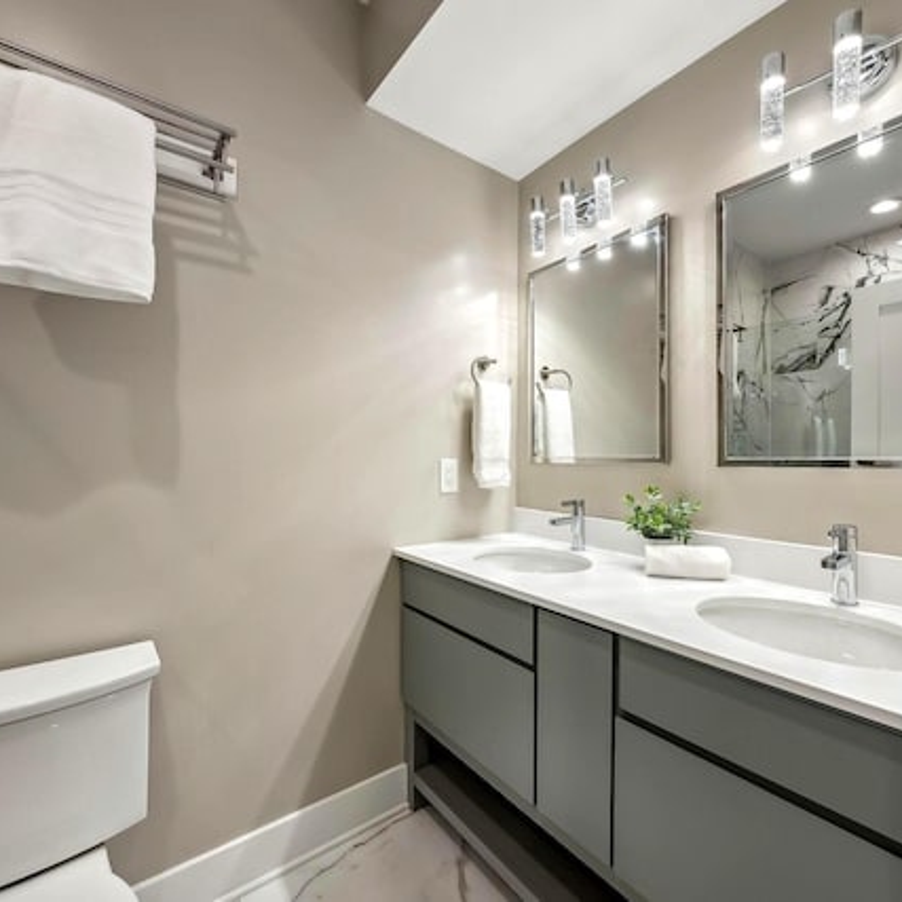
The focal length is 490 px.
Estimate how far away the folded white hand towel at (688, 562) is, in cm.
125.2
